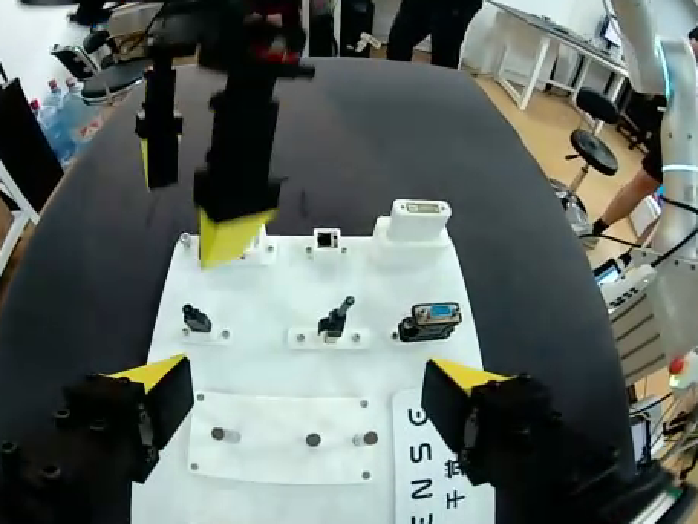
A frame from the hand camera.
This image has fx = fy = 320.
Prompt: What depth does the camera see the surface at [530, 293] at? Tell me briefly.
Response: Close to 28.0 cm.

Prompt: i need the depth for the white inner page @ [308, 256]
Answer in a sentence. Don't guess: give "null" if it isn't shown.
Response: null

